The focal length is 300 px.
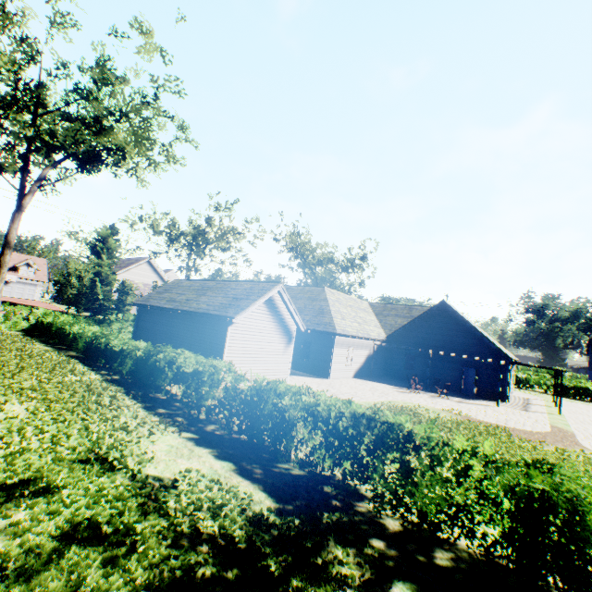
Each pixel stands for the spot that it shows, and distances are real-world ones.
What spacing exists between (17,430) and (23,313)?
22.9 meters

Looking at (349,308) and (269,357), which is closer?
(269,357)

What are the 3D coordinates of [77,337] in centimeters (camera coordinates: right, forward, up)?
(-1330, 1800, -250)

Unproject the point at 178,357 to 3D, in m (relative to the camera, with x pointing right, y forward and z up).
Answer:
(-4.31, 10.91, -2.27)

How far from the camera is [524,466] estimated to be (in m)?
4.46

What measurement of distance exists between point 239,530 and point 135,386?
9123 millimetres

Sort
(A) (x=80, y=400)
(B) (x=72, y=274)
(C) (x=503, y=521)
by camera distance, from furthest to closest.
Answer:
(B) (x=72, y=274), (A) (x=80, y=400), (C) (x=503, y=521)

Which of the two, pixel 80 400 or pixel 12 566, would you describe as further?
pixel 80 400

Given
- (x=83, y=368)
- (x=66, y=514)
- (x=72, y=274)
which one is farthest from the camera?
(x=72, y=274)

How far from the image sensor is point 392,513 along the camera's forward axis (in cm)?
561

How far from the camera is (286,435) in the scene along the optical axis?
284 inches

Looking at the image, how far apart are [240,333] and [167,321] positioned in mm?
5894

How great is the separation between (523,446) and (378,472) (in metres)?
10.1

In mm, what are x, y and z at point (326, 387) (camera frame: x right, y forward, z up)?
(1953, 18656, -5743)

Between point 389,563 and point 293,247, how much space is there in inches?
1996

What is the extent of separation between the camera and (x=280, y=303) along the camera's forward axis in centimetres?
1727

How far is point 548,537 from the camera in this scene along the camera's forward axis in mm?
4105

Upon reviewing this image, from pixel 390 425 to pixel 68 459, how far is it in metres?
5.92

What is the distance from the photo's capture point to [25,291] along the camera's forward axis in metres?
51.2

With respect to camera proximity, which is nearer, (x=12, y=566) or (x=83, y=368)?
(x=12, y=566)

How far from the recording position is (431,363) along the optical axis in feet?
88.3

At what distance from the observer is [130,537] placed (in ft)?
12.3

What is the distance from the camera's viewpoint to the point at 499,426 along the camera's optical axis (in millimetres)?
14664
